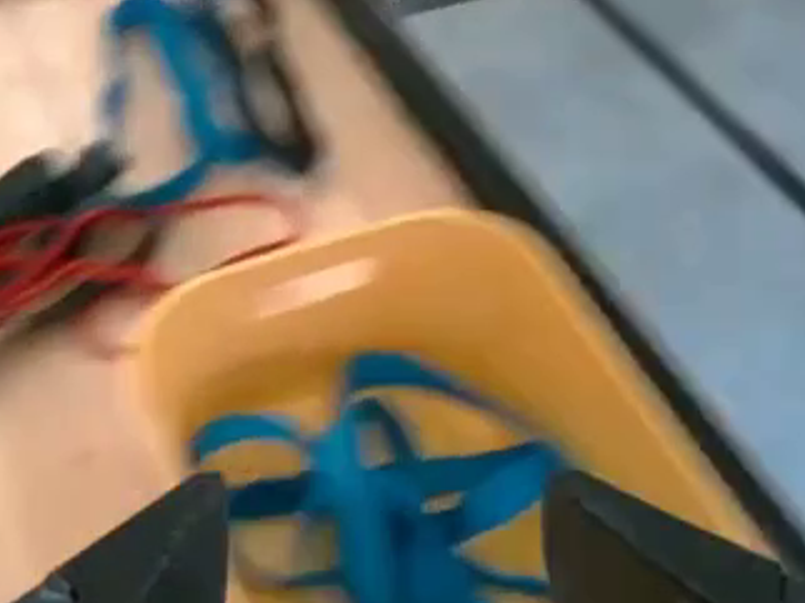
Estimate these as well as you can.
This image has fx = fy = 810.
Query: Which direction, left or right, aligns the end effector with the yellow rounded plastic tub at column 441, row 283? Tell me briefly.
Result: Right, judging by the image.
